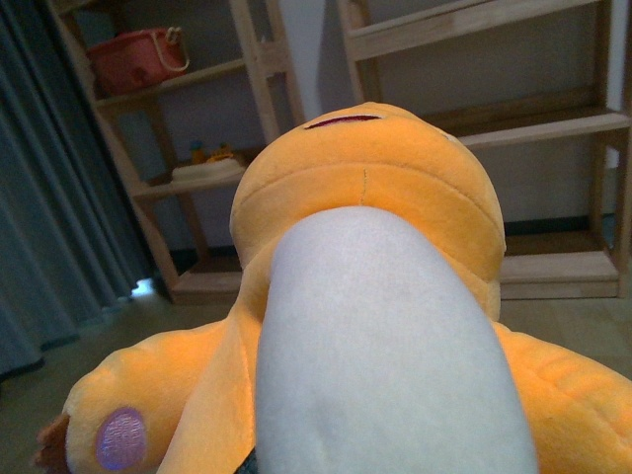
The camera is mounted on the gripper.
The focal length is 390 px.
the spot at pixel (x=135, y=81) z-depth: 1.047 m
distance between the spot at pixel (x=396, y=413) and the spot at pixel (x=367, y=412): 0.006 m
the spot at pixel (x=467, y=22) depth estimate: 0.851 m
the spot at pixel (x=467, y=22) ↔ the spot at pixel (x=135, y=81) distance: 0.840 m
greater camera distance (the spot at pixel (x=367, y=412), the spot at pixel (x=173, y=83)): the spot at pixel (x=173, y=83)
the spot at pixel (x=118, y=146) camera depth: 1.223 m
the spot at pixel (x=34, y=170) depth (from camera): 1.284 m
